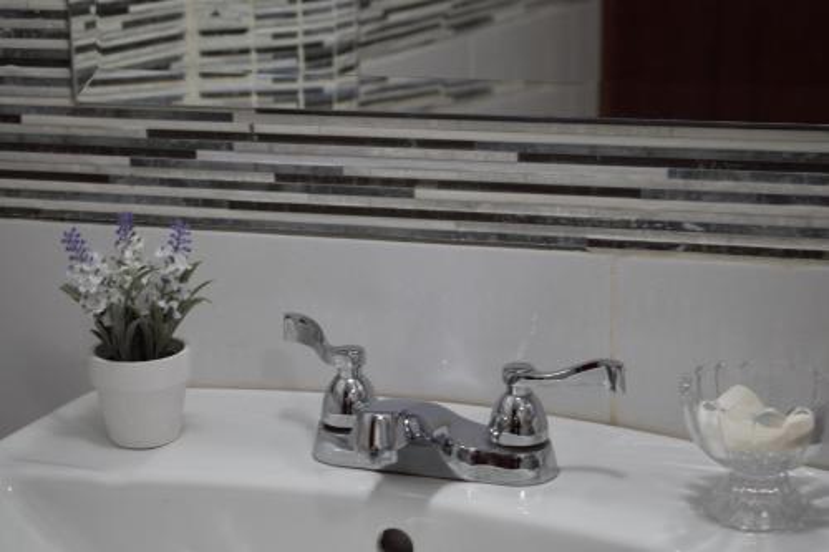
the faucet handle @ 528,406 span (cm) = 8.7
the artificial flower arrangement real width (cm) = 10.0
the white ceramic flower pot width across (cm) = 5.5
